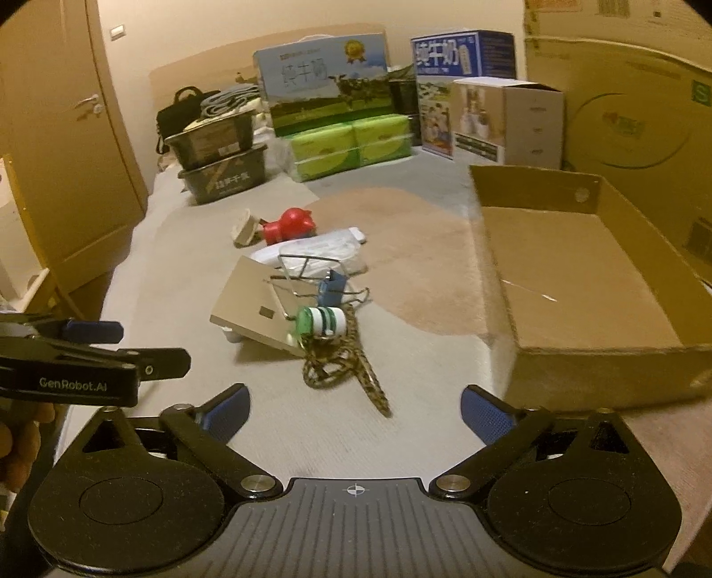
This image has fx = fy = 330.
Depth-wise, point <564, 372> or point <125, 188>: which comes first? point <564, 372>
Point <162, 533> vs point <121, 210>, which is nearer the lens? point <162, 533>
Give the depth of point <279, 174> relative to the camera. 69.4 cm
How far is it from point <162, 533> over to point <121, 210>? 198.2 cm
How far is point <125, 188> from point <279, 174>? 133.1 cm
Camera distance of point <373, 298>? 31.8 cm
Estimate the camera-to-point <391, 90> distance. 63.4 cm
